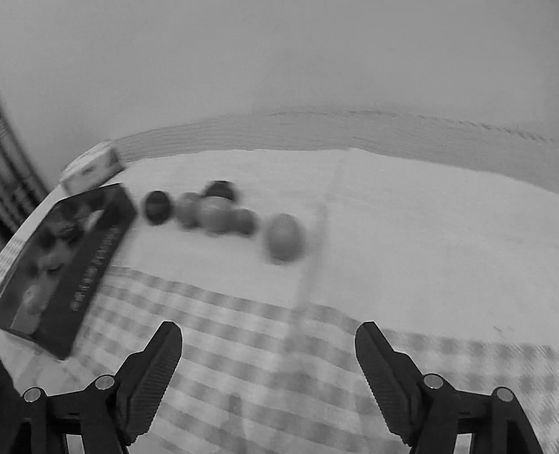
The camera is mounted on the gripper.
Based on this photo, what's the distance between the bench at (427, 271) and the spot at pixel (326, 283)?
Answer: 8.8 centimeters.
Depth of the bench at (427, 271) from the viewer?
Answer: 20.9 centimeters.
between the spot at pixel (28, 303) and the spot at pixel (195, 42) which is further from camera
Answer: The spot at pixel (195, 42).
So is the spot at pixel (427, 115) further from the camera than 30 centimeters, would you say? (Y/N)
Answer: Y.
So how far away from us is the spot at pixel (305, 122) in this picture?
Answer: 45.7 centimeters.
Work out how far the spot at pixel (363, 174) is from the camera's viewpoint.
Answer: 31.8 centimeters.
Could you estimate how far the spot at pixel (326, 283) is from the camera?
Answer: 21.8 centimeters.
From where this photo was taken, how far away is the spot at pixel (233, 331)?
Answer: 20.0 centimeters.
